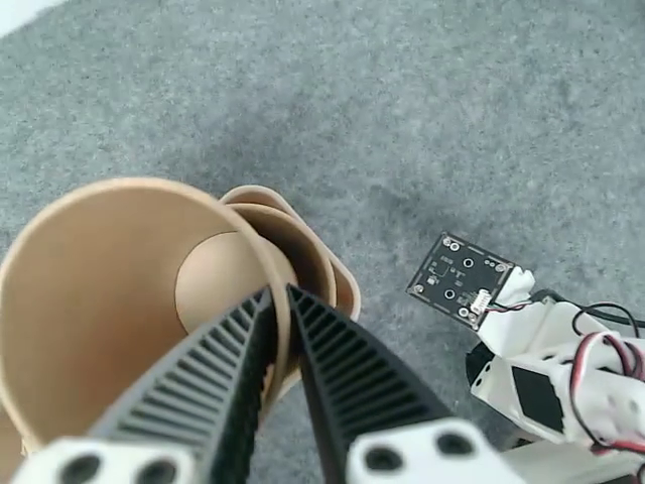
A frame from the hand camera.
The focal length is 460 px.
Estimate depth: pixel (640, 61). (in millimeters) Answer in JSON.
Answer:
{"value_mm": 522}
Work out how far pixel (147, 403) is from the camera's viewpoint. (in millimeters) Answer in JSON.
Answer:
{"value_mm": 88}
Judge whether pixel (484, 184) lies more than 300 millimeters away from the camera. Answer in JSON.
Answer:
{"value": true}
